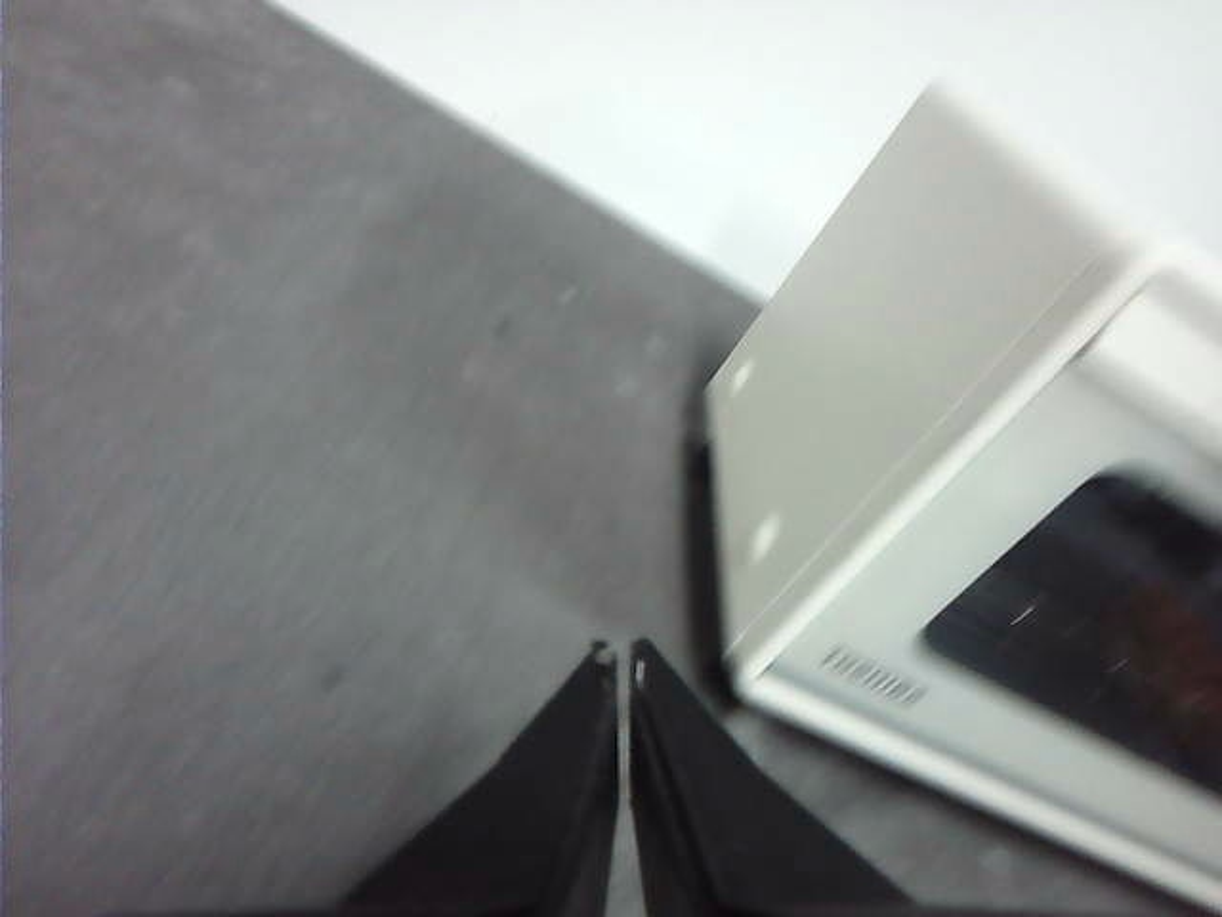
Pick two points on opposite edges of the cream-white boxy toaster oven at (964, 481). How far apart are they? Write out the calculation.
Real size ≈ 26.2 cm
Edge pixels: (964, 106), (964, 797)
Apparent size = 797 − 106 = 691 px
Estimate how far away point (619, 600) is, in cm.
34.0
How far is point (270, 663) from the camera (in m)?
0.240
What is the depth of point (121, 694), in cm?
21.3
